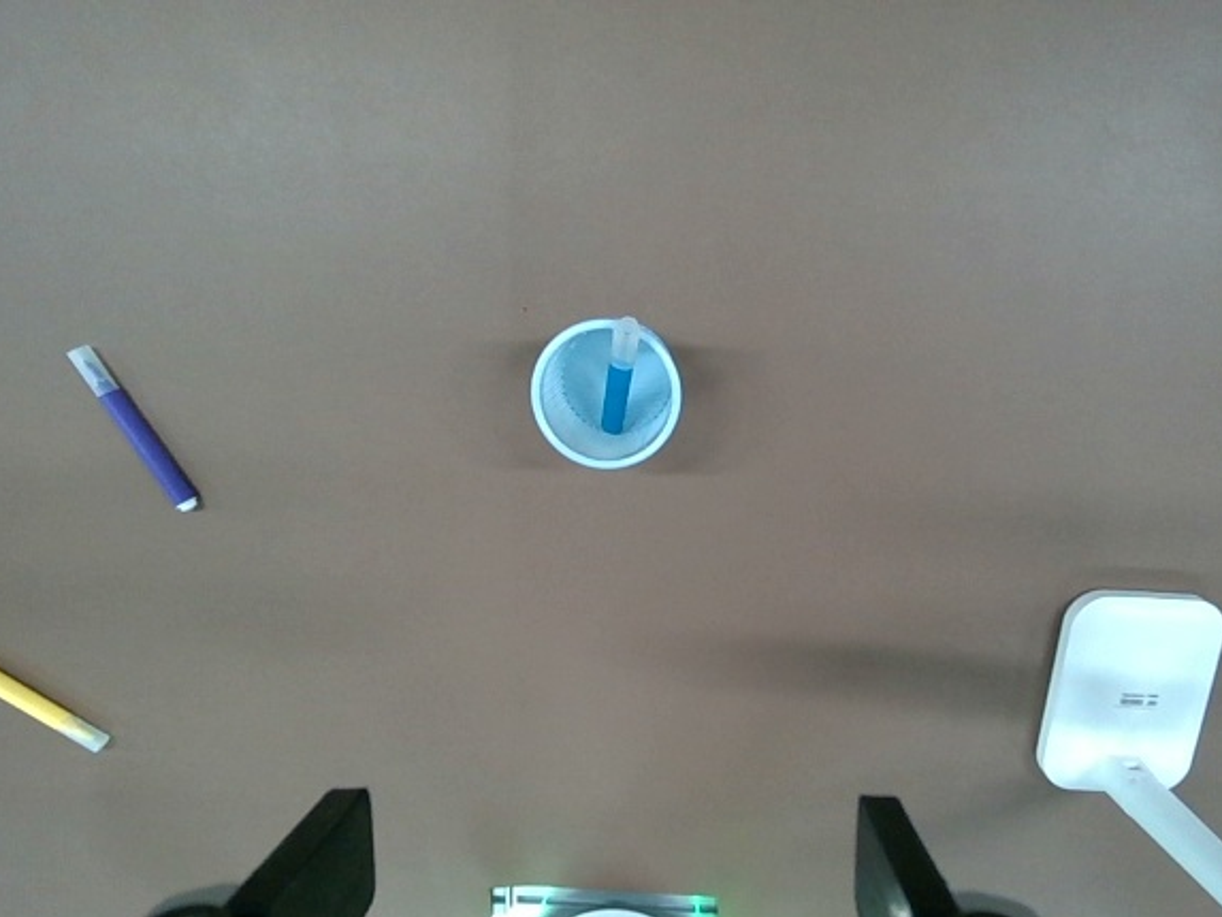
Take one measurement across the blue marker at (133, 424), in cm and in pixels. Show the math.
Real size ≈ 13.7 cm
Edges: (78, 348), (194, 509)
Size in pixels = sqrt((194 - 78)^2 + (509 - 348)^2) = 198 px
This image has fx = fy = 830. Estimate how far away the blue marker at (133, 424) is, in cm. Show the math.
Distance = focal length * real size / size in pixels = 830 * 13.7 / 198 = 57.4 cm
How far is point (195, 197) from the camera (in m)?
0.559
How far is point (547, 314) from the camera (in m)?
0.579
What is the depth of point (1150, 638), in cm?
62.2
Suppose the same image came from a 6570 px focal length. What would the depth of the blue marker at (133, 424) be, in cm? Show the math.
Distance = focal length * real size / size in pixels = 6570 * 13.7 / 198 = 454.6 cm
